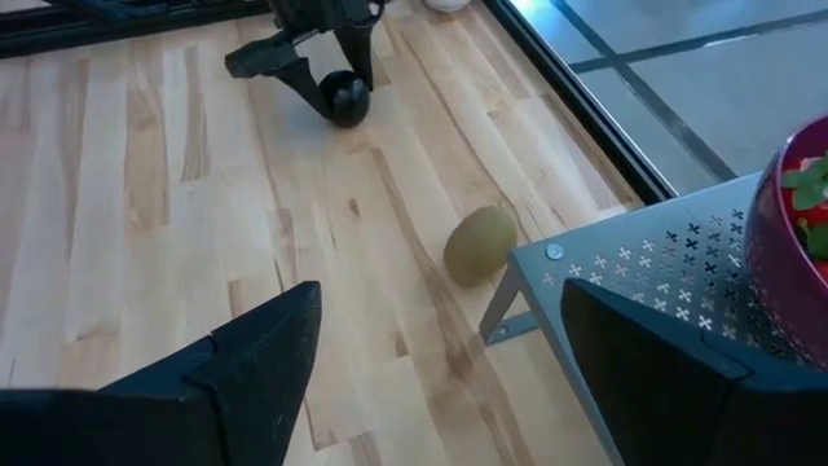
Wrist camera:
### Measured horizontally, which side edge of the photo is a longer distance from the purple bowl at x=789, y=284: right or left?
Left.

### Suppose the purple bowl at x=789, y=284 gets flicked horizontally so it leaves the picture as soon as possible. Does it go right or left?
Right.

